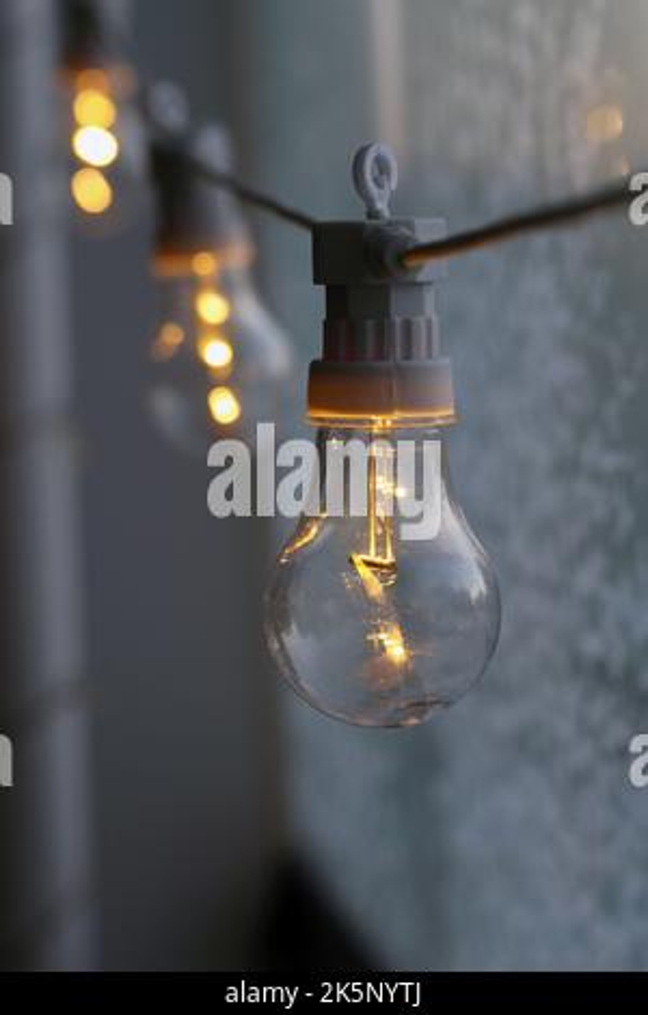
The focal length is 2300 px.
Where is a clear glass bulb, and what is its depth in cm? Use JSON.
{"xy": [383, 599], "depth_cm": 49.2}
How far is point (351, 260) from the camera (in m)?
0.491
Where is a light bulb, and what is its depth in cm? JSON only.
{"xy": [405, 525], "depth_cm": 50.7}
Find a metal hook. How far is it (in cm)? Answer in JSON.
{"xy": [376, 178], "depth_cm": 49.8}
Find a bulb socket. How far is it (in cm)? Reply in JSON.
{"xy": [379, 329], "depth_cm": 49.3}
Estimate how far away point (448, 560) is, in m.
0.499
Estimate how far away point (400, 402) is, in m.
0.493
